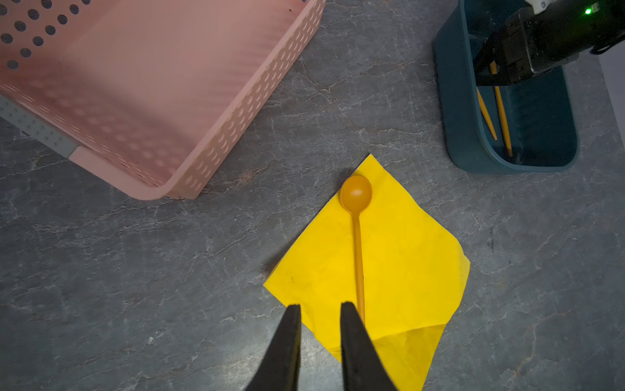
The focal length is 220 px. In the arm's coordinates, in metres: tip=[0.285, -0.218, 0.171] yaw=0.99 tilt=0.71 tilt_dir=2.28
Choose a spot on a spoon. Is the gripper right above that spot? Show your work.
Spoon: at (356, 190)
Spot straight below the gripper: (314, 319)
Error right in the image ≈ 0.084 m
Error up in the image ≈ 0.086 m
Image right, in the arm's axes = (cos(yaw), sin(yaw)) = (cos(0.99), sin(0.99)) = (0.549, 0.836)
Image up, in the arm's axes = (-sin(yaw), cos(yaw)) = (-0.836, 0.549)
Move = error right · image right + error up · image up = 0.084 · (0.549, 0.836) + 0.086 · (-0.836, 0.549) = (-0.026, 0.117) m
New position = tip + move = (0.285, -0.218) + (-0.026, 0.117) = (0.259, -0.101) m
Length of the move = √((-0.026)² + 0.117²) = 0.120 m
Lined up (within 0.02 m)? 0.120 ≥ 0.02, so no
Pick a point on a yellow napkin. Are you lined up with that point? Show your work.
Yellow napkin: at (415, 262)
Spot straight below the gripper: (314, 319)
Error right in the image ≈ 0.167 m
Error up in the image ≈ 0.007 m
Image right, in the arm's axes = (cos(yaw), sin(yaw)) = (cos(0.99), sin(0.99)) = (0.549, 0.836)
Image up, in the arm's axes = (-sin(yaw), cos(yaw)) = (-0.836, 0.549)
Move = error right · image right + error up · image up = 0.167 · (0.549, 0.836) + 0.007 · (-0.836, 0.549) = (0.086, 0.143) m
New position = tip + move = (0.285, -0.218) + (0.086, 0.143) = (0.371, -0.075) m
Length of the move = √(0.086² + 0.143²) = 0.167 m
Lined up (within 0.02 m)? 0.167 ≥ 0.02, so no
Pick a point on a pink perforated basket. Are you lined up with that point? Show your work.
Pink perforated basket: at (153, 79)
Spot straight below the gripper: (314, 319)
Error right in the image ≈ -0.149 m
Error up in the image ≈ 0.199 m
Image right, in the arm's axes = (cos(yaw), sin(yaw)) = (cos(0.99), sin(0.99)) = (0.549, 0.836)
Image up, in the arm's axes = (-sin(yaw), cos(yaw)) = (-0.836, 0.549)
Move = error right · image right + error up · image up = -0.149 · (0.549, 0.836) + 0.199 · (-0.836, 0.549) = (-0.248, -0.015) m
New position = tip + move = (0.285, -0.218) + (-0.248, -0.015) = (0.037, -0.233) m
Length of the move = √((-0.248)² + (-0.015)²) = 0.248 m
Lined up (within 0.02 m)? 0.248 ≥ 0.02, so no
